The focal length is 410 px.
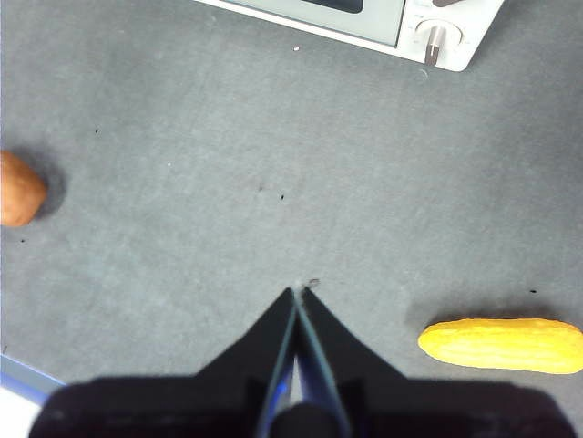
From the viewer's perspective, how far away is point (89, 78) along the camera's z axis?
0.449 meters

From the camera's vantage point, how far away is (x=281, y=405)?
0.098 metres

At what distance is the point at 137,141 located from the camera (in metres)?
0.436

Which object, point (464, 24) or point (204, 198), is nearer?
point (464, 24)

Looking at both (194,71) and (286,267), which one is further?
(194,71)

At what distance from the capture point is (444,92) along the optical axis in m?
0.406

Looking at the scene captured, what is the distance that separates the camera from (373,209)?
402 millimetres

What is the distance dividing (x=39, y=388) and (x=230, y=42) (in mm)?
409

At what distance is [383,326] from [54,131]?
401 mm

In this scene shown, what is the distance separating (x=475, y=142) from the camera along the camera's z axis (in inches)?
15.64

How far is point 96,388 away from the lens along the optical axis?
0.055 m

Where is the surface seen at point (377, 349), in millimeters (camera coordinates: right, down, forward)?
(74, 125, 388)

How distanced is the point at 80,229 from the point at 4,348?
14.8 cm

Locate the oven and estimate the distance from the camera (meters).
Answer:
(428,31), 0.330 meters

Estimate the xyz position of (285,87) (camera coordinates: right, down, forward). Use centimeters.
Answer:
(-1.4, -13.5, 42.5)

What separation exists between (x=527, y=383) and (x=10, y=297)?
51.8 cm

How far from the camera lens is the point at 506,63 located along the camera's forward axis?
0.402 metres
